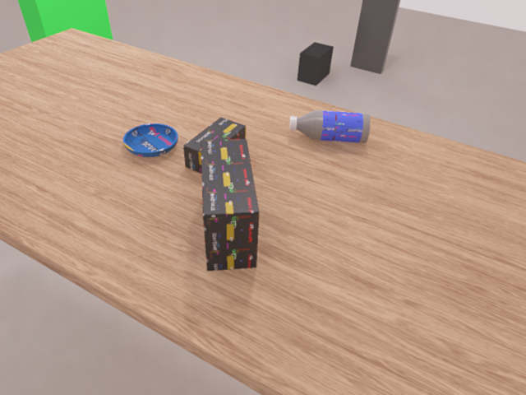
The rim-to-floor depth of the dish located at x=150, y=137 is 0.7 inches.
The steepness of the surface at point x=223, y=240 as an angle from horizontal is 90°.
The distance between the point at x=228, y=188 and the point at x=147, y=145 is 13.4 inches.
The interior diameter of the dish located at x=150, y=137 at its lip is 4.0 inches.
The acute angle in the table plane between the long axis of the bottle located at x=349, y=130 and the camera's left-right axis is 3°.
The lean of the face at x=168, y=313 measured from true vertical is 90°.
